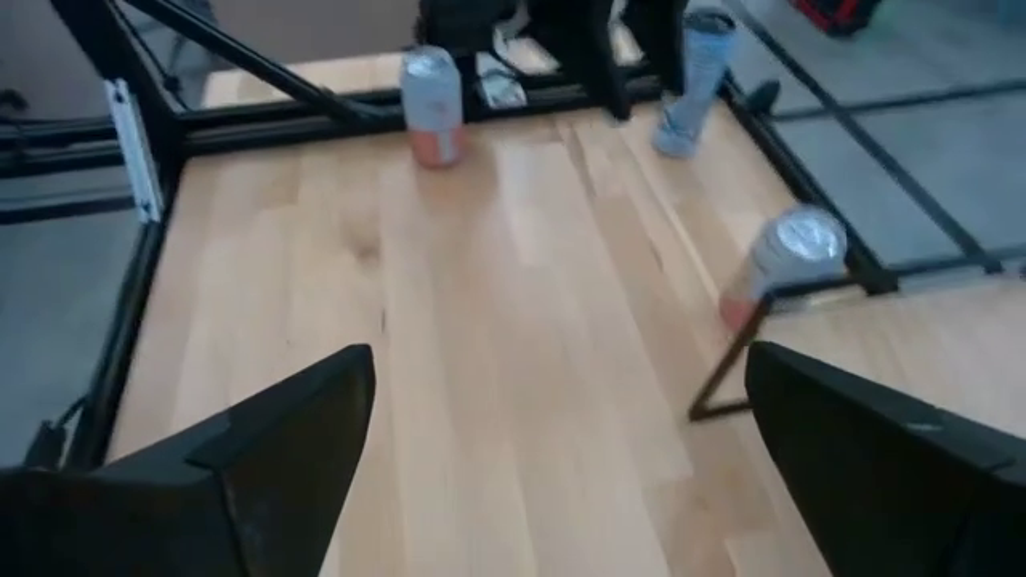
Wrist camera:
Query: How long is the canned beverage near (428, 80) please? Use inches.
Result: 5.2
Query: width of the canned beverage near (428, 80)? Use inches.
Result: 2.6
Query: From this vantage point, how far off is the can near (710, 26)? Use inches.
Result: 21.0
Query: Looking at this photo, what's the depth of the canned beverage near (428, 80)? Use inches.
Result: 21.5
